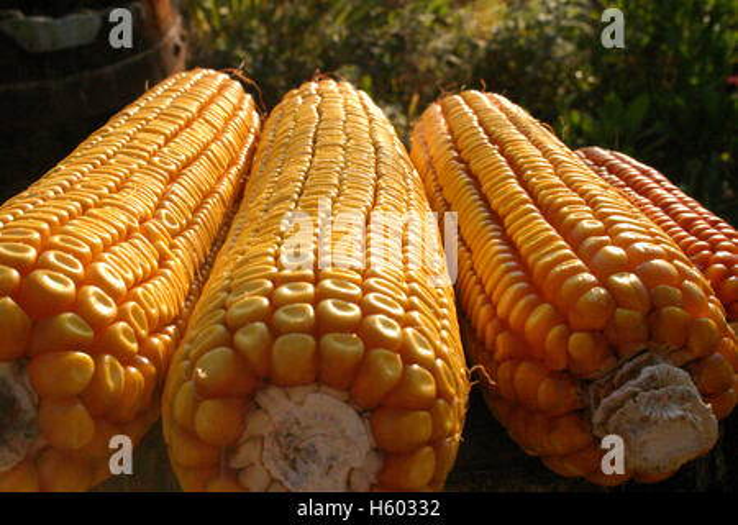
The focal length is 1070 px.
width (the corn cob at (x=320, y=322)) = 4.8 cm
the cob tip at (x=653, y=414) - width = 2.2 cm
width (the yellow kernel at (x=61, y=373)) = 0.8 cm
